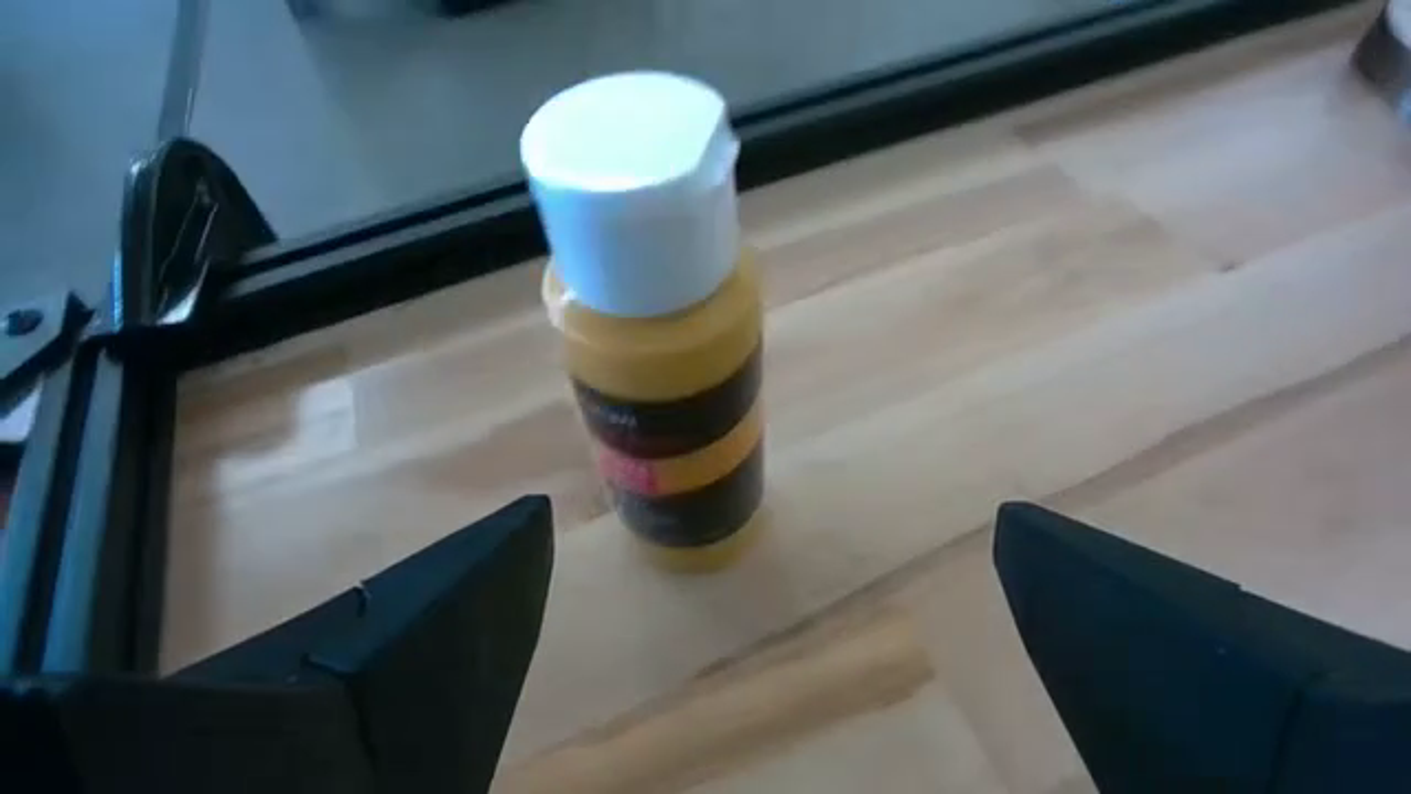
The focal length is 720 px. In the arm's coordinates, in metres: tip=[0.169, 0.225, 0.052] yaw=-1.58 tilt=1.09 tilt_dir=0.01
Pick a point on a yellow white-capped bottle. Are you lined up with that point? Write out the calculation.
Yellow white-capped bottle: pixel (653, 309)
Where the gripper would land, going straight down: (770, 657)
Gap right in the image ~ -0.017 m
Gap up in the image ~ 0.015 m
Image right, in the arm's axes = (cos(yaw), sin(yaw)) = (cos(-1.58), sin(-1.58)) = (-0.009, -1.000)
Image up, in the arm's axes = (-sin(yaw), cos(yaw)) = (1.000, -0.009)
Move = gap right * image right + gap up * image up = -0.017 * (-0.009, -1.000) + 0.015 * (1.000, -0.009) = (0.015, 0.017) m
New position = tip + move = (0.169, 0.225) + (0.015, 0.017) = (0.184, 0.242) m
Distance to move = sqrt(0.015**2 + 0.017**2) = 0.023 m
Lined up (within 0.02 m)? 0.023 >= 0.02, so no
